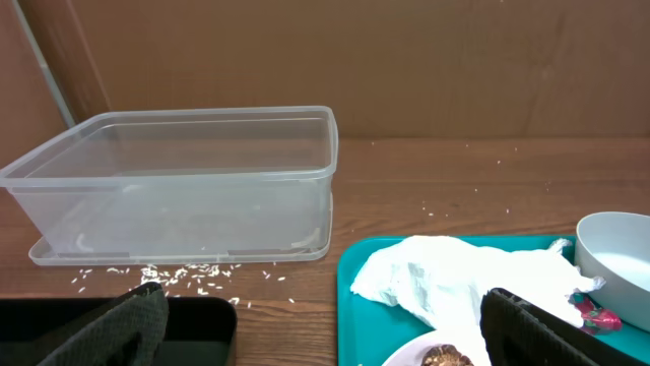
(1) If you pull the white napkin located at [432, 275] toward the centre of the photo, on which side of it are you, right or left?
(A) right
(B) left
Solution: B
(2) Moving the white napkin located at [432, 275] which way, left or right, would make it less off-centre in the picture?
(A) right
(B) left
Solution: B
